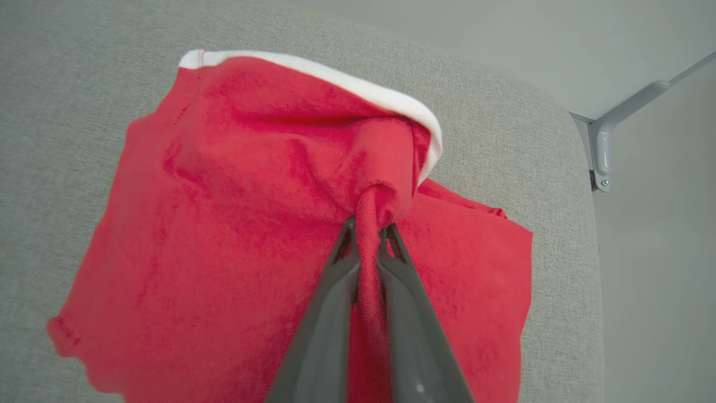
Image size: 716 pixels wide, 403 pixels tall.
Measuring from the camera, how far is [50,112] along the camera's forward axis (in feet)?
0.625

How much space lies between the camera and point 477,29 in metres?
0.543

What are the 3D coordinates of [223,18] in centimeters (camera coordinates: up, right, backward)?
(17.3, -12.8, -25.7)

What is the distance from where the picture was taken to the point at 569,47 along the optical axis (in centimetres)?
54.1

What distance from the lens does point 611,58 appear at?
21.23 inches

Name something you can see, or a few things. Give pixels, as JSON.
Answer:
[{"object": "grey frame leg", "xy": [621, 117]}, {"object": "garment", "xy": [268, 224]}]

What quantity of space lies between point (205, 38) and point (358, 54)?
14.0cm

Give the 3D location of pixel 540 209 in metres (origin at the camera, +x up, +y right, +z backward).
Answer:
(-0.008, 0.161, -0.245)

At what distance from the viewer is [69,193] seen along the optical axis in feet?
0.576

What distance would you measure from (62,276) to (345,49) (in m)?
0.279

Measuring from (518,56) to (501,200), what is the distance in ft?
1.667

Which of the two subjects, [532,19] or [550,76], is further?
[550,76]

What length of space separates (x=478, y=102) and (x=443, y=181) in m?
0.110

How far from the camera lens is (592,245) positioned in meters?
0.245

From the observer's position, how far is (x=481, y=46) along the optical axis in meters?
0.575

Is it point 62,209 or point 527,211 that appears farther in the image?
point 527,211

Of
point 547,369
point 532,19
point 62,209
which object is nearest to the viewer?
point 62,209

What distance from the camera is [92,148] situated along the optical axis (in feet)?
0.615
